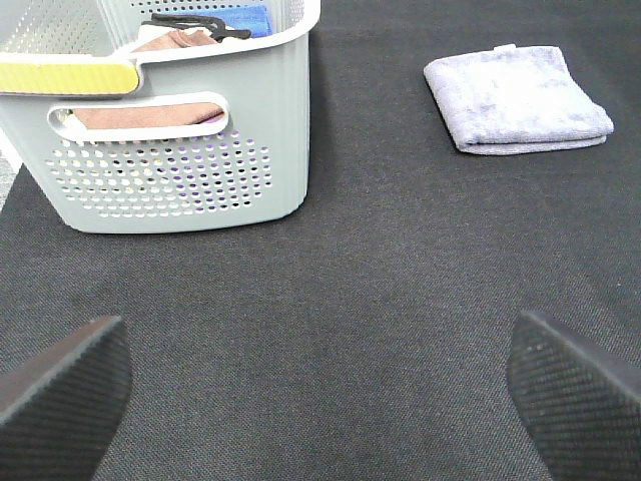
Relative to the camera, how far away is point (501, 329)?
38.1 centimetres

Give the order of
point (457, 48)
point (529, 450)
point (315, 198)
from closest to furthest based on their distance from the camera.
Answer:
1. point (529, 450)
2. point (315, 198)
3. point (457, 48)

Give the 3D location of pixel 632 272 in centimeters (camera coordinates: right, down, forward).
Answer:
(25.9, 4.4, 41.2)

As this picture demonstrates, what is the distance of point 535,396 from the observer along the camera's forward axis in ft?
0.360

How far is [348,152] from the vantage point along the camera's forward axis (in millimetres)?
507

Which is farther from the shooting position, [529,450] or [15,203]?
[15,203]

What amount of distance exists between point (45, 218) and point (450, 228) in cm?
36.9

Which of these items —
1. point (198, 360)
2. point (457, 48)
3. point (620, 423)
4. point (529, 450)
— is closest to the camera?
point (620, 423)

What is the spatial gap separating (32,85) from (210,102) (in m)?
0.106

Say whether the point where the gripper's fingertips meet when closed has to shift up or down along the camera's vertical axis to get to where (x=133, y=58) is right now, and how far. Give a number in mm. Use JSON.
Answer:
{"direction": "up", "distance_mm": 127}

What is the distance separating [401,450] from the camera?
0.326 meters

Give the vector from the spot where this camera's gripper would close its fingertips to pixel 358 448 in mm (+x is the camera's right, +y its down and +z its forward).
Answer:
(26, 119, 207)

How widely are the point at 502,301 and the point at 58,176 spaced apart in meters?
0.357

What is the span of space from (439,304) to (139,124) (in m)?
0.263

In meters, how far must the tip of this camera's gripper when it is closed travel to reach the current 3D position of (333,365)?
0.255

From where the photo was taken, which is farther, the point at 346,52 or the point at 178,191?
the point at 346,52

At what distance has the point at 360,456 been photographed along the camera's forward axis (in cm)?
32.4

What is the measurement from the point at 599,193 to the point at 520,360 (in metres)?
0.417

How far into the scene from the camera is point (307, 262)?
42.1 cm

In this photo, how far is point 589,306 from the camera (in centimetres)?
39.2

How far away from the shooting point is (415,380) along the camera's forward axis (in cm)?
35.6

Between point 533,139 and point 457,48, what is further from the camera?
point 457,48

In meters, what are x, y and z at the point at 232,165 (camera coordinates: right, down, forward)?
(-0.066, -0.041, 0.381)

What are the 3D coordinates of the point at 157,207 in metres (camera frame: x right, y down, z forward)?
(-0.134, -0.009, 0.411)

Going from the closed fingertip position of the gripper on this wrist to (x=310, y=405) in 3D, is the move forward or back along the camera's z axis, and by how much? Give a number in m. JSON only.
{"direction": "forward", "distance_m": 0.225}

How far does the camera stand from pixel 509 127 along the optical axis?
49.2 centimetres

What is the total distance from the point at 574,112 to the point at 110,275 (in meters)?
0.466
